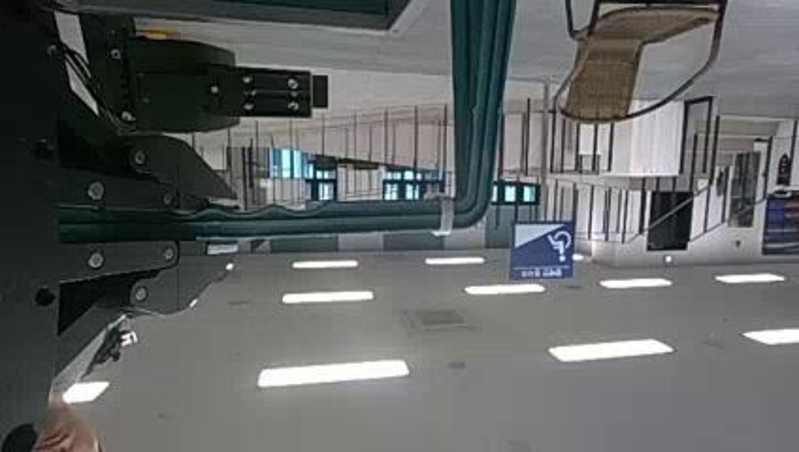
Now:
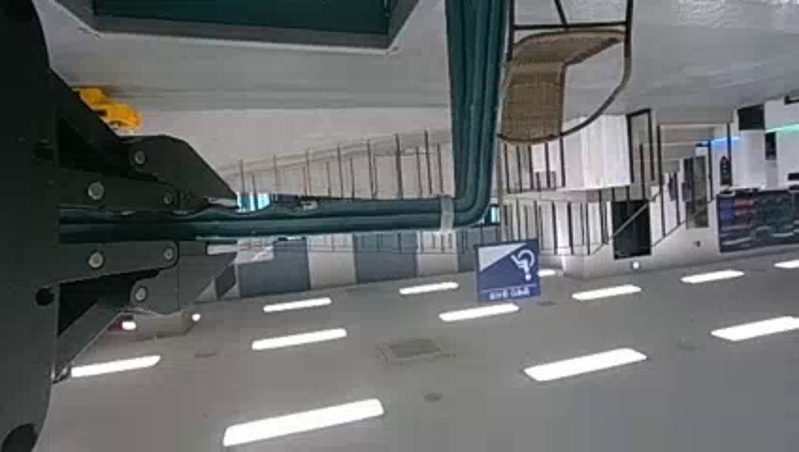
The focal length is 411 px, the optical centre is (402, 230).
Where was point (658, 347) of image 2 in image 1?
[686, 342]
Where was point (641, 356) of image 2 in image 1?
[668, 349]
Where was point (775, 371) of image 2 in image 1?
out of view
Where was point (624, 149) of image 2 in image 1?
[677, 138]
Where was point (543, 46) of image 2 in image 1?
[627, 21]
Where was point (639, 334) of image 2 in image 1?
[668, 327]
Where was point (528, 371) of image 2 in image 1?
[553, 351]
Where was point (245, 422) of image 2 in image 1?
[278, 368]
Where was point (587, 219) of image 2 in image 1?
[625, 207]
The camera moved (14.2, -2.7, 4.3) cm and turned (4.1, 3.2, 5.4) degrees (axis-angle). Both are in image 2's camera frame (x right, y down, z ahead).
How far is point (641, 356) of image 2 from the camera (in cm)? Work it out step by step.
Same point in image 1: (668, 349)
Lens distortion: small
Without the rotation = (668, 349) rotated by (-4.1, -3.2, -5.4) degrees = (653, 352)
Shift in x = 653 − 641 = 12 px
Pixels from centre = 653 − 402 = 251 px
Depth = (focal length × move right − pixels from centre × move ahead) ÷ shift = (411 × 14.2 − 251 × 4.3) ÷ 12 = (5836.2 − 1079.3) ÷ 12 = 4756.9 ÷ 12 = 396.4 cm
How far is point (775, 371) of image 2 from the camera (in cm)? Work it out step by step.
Same point in image 1: out of view, so can't triangulate
Estimated depth ≈ 342.7 cm
